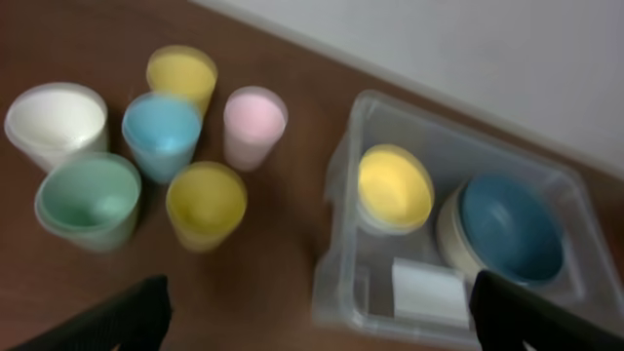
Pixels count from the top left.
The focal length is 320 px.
Q1. Which side of the pink cup near column 256, row 112 is the midpoint between the pink cup near column 256, row 112 and the pale green cup near column 90, row 191, right or left?
(a) right (b) left
A1. b

Q2. Would pushing the pale green cup near column 90, row 191 toward the gripper mean moving it leftward in the camera's view?
(a) yes (b) no
A2. b

